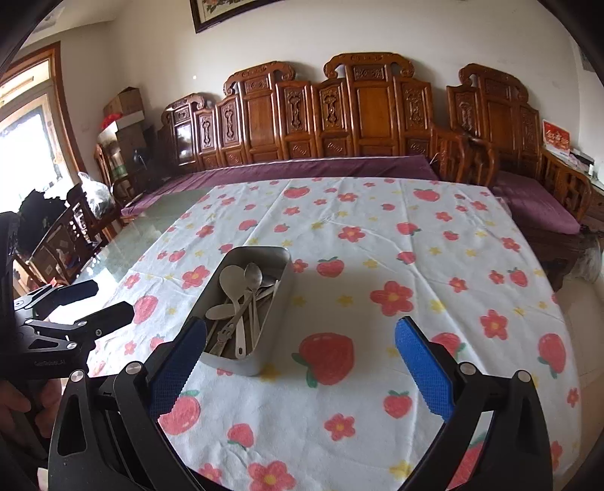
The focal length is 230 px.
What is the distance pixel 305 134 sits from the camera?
4.134 feet

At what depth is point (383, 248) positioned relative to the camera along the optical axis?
42.9 cm

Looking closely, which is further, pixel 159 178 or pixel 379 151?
pixel 159 178

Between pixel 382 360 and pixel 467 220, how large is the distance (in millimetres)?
413

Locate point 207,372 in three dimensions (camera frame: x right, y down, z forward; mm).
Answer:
(-135, 168, 284)

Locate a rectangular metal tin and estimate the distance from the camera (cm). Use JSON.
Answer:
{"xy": [279, 302], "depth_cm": 32.6}

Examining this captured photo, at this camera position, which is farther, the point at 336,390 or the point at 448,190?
the point at 448,190

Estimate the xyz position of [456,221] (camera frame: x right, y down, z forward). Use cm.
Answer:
(36.7, -8.0, 45.6)

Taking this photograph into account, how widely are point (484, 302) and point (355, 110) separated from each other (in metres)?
1.214

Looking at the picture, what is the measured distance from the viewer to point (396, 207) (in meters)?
0.533

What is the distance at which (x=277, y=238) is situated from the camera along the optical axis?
51.1 centimetres

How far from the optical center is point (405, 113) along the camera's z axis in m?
1.020

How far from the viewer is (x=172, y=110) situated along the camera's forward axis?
1421 mm

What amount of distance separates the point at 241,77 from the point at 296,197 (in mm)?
1184

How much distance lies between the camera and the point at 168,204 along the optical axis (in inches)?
33.29

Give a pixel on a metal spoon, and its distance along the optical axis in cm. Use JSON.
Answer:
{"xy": [254, 275], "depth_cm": 39.5}

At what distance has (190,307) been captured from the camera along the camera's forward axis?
1.272 ft

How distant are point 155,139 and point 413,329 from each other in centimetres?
229.1

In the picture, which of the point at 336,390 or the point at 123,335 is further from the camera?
the point at 123,335

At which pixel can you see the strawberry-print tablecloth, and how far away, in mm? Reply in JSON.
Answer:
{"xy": [378, 234], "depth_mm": 463}
